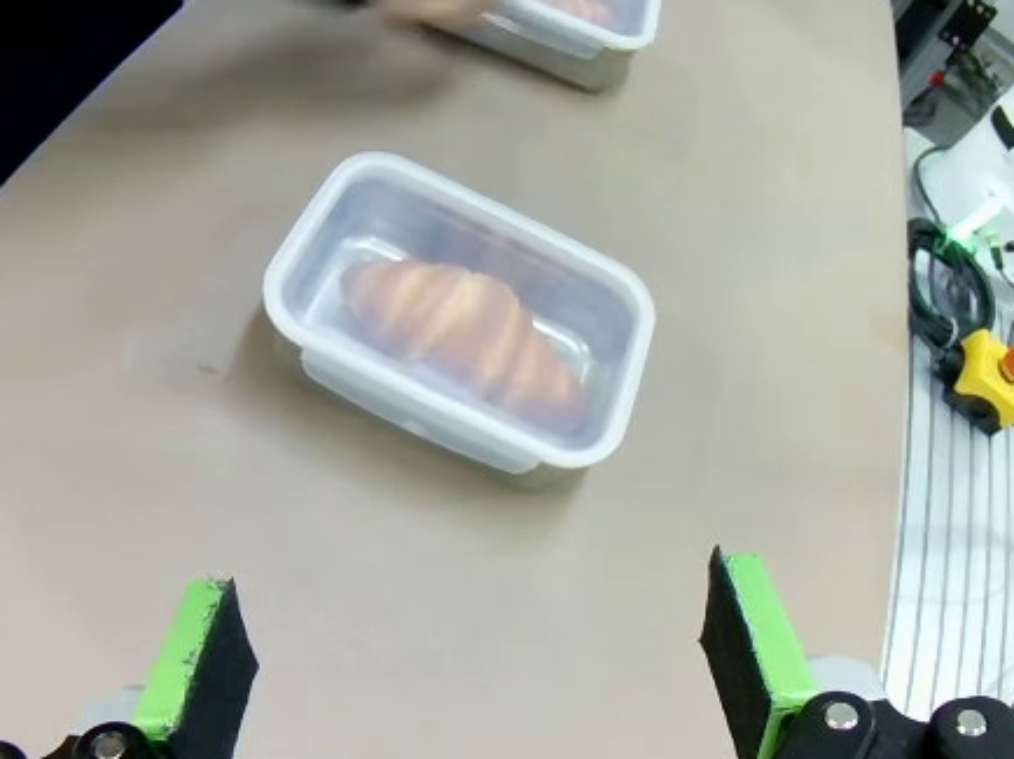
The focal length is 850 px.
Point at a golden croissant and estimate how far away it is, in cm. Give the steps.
Location: (461, 325)
Opposite edges: (352, 267), (583, 391)
Size in pixels = sqrt((583 - 352)**2 + (391 - 267)**2) = 262 px
True size ~ 14.6 cm
Distance from the camera = focal length * true size / size in pixels = 850 * 14.6 / 262 = 47.4 cm
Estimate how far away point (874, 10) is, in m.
0.921
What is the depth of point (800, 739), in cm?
9.0
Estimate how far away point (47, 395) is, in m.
0.398
